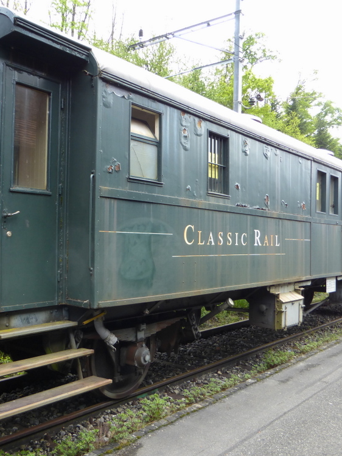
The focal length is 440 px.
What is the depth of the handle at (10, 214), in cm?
362.3
